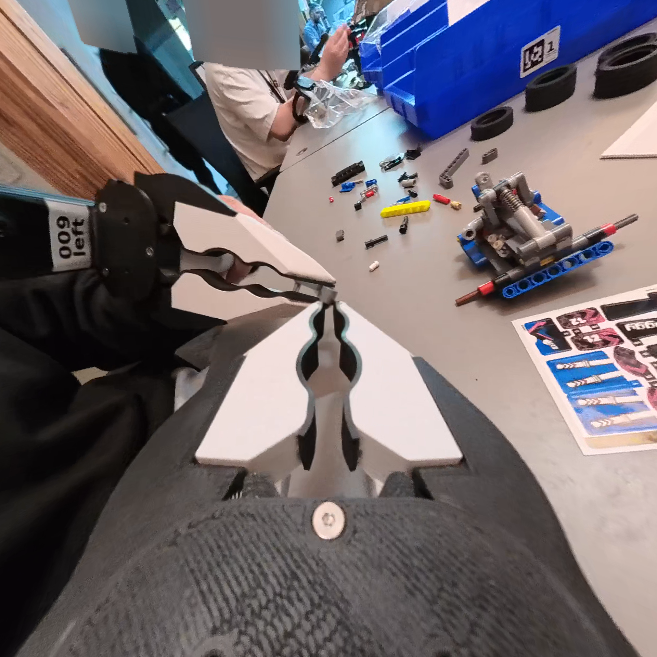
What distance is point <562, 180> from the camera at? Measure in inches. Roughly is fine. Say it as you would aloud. Nine inches.
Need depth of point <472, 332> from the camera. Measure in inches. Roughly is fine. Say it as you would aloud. Seven inches.
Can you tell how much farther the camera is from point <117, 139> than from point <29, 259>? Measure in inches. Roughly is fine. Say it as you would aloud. Twenty-one inches.
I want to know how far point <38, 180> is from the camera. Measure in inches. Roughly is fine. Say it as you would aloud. Eighty-seven inches.
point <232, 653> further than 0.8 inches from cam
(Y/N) Y.
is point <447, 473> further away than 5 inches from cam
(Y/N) N.
